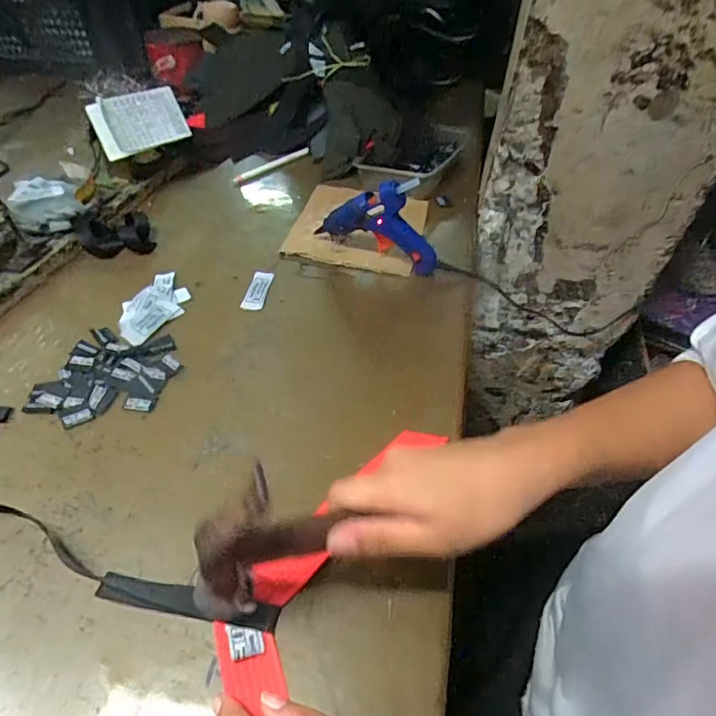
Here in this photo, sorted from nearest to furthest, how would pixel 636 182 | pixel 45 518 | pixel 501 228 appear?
pixel 45 518 < pixel 636 182 < pixel 501 228

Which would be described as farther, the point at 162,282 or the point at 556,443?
the point at 162,282

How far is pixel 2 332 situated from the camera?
1.550 feet

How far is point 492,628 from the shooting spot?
0.424 m

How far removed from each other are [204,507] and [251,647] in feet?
0.337

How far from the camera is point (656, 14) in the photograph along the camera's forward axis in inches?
15.84

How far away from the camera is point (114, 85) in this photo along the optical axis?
618mm

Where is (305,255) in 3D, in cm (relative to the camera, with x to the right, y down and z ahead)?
(-6.1, -11.9, 57.8)

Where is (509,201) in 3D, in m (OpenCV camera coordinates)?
(0.178, -0.184, 0.587)

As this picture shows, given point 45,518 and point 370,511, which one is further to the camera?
point 45,518

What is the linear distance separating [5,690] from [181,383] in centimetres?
23.3

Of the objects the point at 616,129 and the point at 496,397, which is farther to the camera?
the point at 496,397

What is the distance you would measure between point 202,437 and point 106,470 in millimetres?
72

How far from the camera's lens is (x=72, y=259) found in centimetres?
54.3

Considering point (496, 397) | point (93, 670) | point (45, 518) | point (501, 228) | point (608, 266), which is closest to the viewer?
point (93, 670)

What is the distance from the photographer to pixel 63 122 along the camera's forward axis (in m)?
0.768

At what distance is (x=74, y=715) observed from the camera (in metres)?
0.275

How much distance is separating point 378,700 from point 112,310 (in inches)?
16.64

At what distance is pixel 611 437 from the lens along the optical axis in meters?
0.304

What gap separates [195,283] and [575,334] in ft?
1.555

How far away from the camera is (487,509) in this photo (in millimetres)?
269

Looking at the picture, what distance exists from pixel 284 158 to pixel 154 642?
2.056 ft

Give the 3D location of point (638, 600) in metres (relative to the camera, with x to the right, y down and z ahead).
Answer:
(0.138, 0.119, 0.244)
